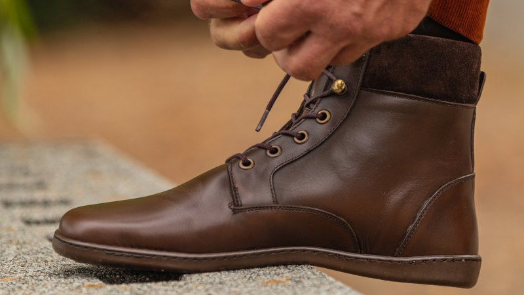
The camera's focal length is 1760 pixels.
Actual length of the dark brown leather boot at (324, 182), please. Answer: ~0.29m
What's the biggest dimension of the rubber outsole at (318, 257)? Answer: ~0.29m
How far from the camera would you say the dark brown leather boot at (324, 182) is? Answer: ~1.20m
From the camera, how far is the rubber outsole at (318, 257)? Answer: ~1.21m
